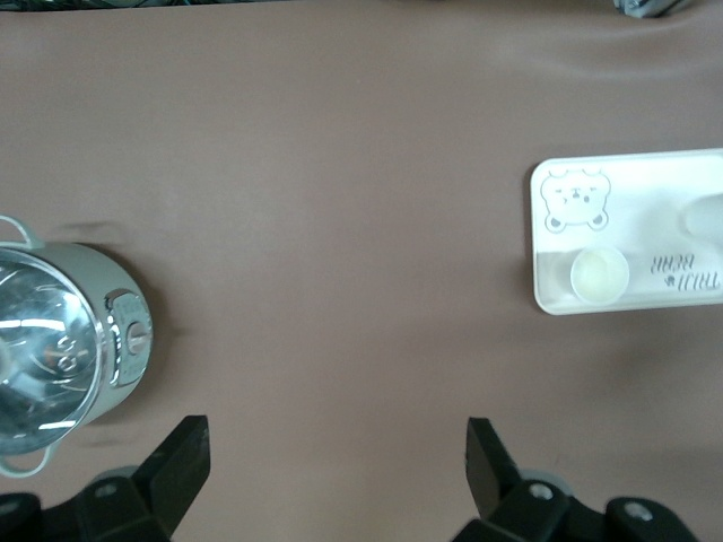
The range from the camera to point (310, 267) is 25 in.
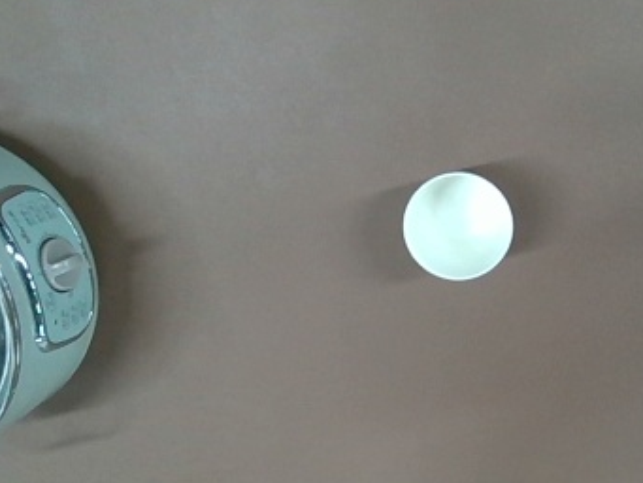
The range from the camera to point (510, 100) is 22 in.
